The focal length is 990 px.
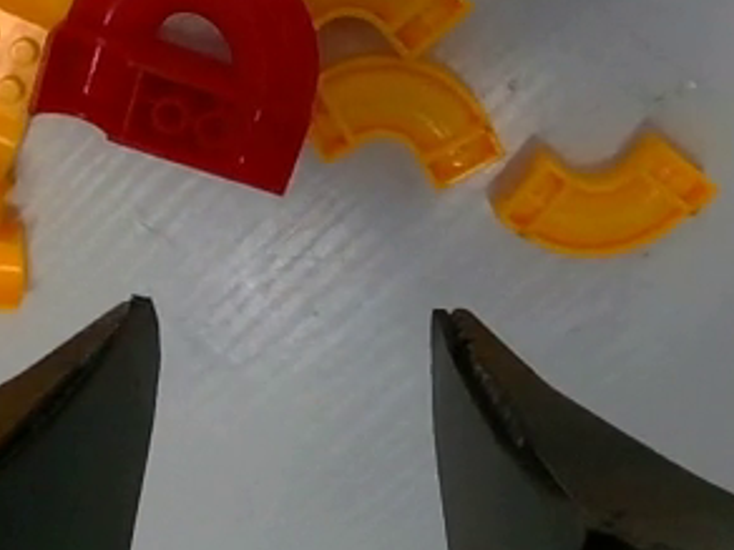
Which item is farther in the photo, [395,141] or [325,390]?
[325,390]

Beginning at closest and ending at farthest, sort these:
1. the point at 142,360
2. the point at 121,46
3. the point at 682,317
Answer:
the point at 142,360
the point at 121,46
the point at 682,317

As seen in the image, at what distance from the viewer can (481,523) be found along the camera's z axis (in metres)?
0.106

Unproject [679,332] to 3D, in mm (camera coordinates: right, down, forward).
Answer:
(68, 12, 219)

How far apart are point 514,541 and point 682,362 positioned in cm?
14.4

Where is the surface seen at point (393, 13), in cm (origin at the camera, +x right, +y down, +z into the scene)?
(0.5, -4.8, 18.0)

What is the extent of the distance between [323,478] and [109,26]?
0.114m

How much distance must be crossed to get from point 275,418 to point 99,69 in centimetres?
9.0

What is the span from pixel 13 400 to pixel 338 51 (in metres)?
0.105

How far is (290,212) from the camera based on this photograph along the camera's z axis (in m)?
0.201

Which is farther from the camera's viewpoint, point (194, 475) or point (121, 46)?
point (194, 475)

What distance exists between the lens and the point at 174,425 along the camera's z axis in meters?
0.223

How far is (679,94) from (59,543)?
148mm

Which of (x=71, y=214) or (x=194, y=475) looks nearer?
(x=71, y=214)

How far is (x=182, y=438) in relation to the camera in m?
0.224

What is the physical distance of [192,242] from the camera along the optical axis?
0.666 ft

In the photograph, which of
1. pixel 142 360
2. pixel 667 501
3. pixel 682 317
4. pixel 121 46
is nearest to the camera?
pixel 667 501

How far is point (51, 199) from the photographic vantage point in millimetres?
197

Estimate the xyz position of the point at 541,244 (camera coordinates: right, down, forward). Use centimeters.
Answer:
(3.5, -0.6, 20.2)

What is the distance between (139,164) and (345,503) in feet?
0.310

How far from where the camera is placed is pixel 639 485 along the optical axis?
85 mm

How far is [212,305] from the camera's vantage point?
0.687ft

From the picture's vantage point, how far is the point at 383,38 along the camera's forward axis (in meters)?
0.185
